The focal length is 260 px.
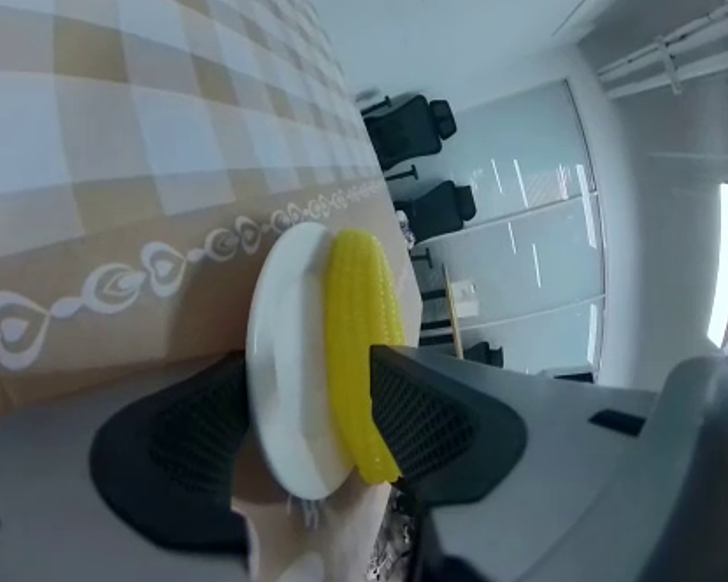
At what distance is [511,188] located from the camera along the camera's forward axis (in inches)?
81.92

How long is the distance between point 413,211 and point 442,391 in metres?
2.18

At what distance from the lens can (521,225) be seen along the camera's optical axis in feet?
7.22

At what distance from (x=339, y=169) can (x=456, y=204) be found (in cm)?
210.6

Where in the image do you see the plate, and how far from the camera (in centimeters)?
(285, 358), 11.0 centimeters

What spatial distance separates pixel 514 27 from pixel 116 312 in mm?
1893

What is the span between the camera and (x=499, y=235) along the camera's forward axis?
2276 mm

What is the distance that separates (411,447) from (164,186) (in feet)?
0.41

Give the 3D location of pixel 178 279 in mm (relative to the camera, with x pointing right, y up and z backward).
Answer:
(-63, 1, -78)

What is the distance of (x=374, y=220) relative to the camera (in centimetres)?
34.3

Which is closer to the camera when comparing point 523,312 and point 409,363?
point 409,363

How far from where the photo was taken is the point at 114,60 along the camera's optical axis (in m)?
0.04

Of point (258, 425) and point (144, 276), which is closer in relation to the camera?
point (144, 276)

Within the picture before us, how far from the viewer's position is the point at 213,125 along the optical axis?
0.314 ft

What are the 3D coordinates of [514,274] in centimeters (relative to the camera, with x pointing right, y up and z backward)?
(138.7, 10.3, -240.6)

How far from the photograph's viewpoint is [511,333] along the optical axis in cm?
267.9

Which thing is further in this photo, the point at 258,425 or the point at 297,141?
the point at 297,141

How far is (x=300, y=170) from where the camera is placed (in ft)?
0.57
